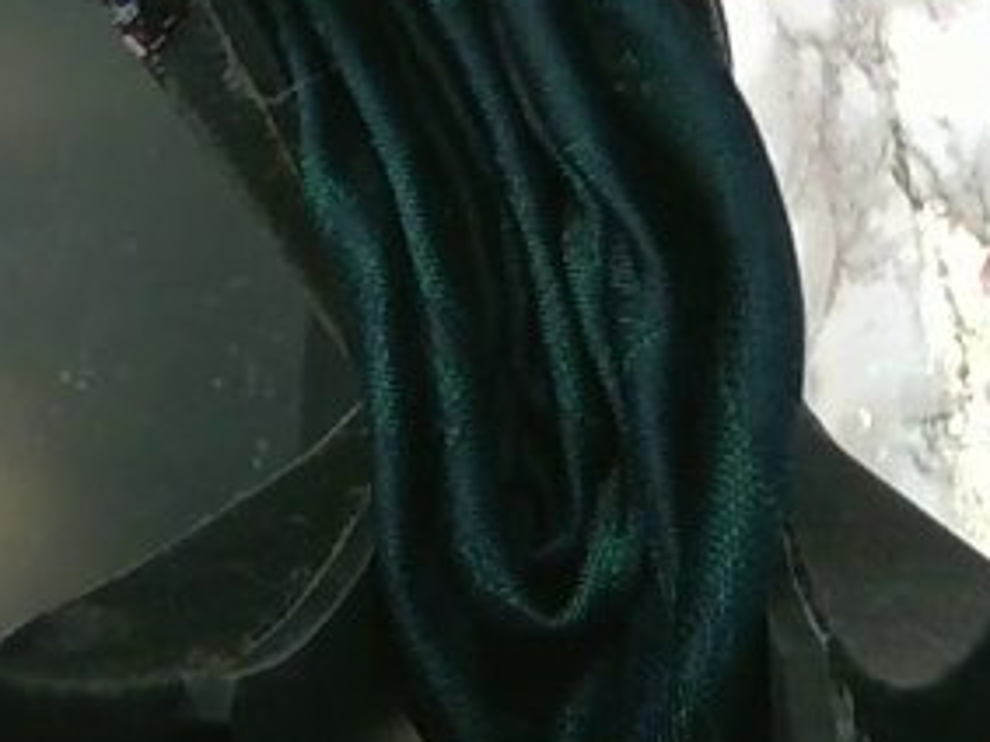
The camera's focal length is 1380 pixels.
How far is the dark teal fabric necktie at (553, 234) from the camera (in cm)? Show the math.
Physical size ~ 3.2 cm
Edges: (341, 293), (769, 175)
Size in pixels = sqrt((769 - 341)**2 + (293 - 175)**2) = 444 px
Distance = focal length * physical size / size in pixels = 1380 * 3.2 / 444 = 9.9 cm
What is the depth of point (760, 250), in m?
0.094
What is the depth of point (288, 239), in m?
0.101
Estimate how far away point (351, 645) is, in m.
0.077
